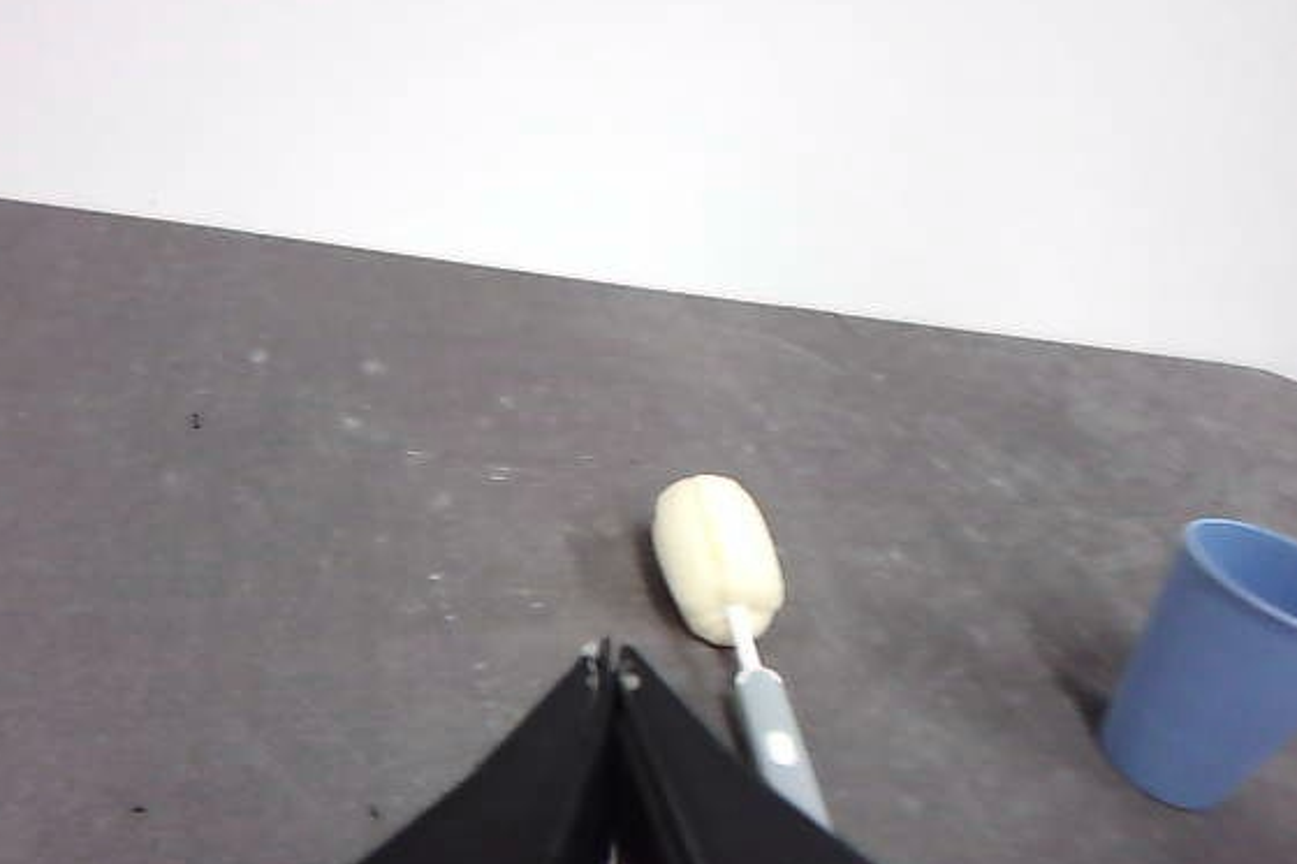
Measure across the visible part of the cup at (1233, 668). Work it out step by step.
Real span ≈ 12.2 cm
Edge pixels: (1175, 804), (1290, 540)
Apparent span = √((1290 - 1175)² + (804 - 540)²) = 288 px
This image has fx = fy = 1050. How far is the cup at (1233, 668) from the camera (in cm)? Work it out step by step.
Distance from the camera = focal length · real span / apparent span = 1050 · 12.2 / 288 = 44.5 cm
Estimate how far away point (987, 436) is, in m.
0.769
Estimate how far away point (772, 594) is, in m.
0.464
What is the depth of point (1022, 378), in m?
0.893
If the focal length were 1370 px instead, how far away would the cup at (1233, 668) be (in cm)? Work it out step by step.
Distance from the camera = focal length · real span / apparent span = 1370 · 12.2 / 288 = 58.0 cm
